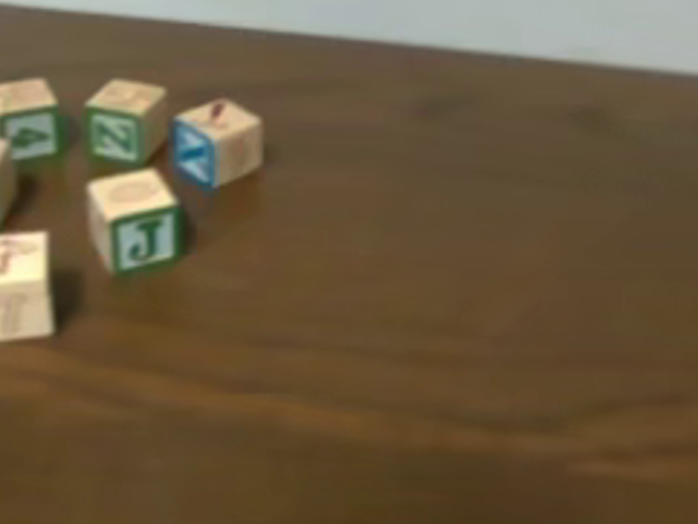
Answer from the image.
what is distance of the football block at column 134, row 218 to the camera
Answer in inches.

Around 14.8 in.

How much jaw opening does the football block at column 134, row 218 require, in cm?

Around 3.6 cm.

